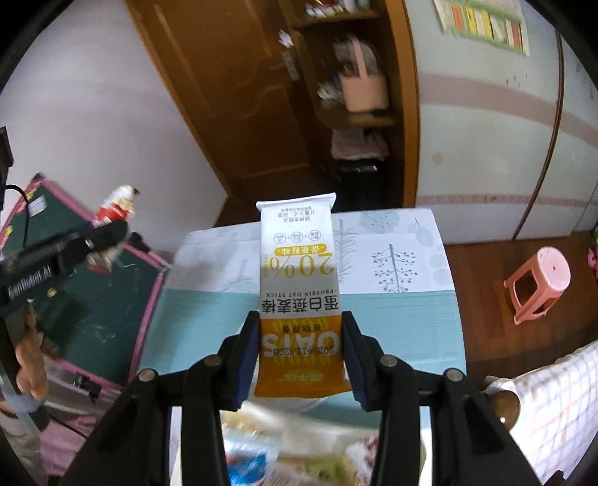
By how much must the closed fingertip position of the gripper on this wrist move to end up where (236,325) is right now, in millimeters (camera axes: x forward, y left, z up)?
(281, 122, -94)

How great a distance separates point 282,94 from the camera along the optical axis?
1.095 metres

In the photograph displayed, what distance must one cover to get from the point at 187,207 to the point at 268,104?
2.727ft

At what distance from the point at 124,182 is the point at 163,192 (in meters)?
0.287

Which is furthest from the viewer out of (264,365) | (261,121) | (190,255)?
(261,121)

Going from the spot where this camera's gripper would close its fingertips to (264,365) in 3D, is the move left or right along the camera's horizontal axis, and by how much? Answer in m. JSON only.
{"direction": "left", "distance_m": 0.019}

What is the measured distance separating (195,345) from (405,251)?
1.493 ft

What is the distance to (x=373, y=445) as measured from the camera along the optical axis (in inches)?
8.16

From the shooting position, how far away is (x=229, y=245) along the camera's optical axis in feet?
1.789

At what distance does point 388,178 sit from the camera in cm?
104.6

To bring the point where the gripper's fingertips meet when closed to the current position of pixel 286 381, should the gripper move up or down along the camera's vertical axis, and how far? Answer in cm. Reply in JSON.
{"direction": "down", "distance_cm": 2.4}

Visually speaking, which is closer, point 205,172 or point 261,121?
point 261,121

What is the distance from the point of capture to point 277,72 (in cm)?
97.2

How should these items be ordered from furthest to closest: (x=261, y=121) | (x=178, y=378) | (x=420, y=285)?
(x=261, y=121) > (x=420, y=285) > (x=178, y=378)

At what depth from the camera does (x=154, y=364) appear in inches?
15.70

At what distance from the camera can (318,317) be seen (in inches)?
4.22

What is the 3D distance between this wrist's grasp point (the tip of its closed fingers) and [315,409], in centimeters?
25.1

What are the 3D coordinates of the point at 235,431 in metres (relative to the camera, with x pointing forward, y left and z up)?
(0.251, 0.094, -0.253)

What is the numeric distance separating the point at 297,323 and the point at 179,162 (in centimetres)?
151.4

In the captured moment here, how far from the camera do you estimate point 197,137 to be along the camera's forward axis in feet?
4.407

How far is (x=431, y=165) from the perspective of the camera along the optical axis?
72.8cm

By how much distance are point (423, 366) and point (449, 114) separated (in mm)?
771

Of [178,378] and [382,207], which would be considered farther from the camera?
[382,207]

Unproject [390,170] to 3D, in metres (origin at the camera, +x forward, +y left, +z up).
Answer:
(0.996, -0.439, 0.421)

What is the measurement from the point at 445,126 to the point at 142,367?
115.3 centimetres

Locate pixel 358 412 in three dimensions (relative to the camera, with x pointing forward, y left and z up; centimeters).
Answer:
(26.9, -8.5, -22.6)
